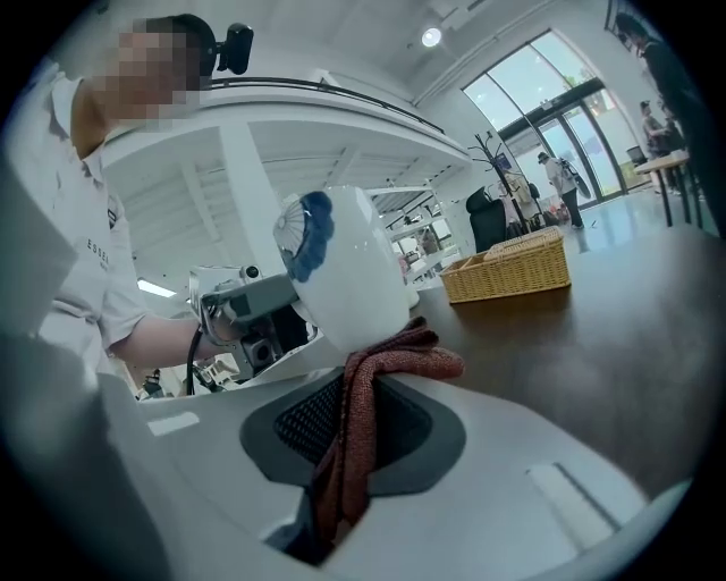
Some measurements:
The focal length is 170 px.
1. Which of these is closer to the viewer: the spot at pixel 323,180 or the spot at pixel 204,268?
the spot at pixel 204,268
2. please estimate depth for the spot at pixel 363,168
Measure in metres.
~2.76 metres
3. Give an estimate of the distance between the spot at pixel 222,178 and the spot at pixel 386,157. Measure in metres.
~2.63 metres
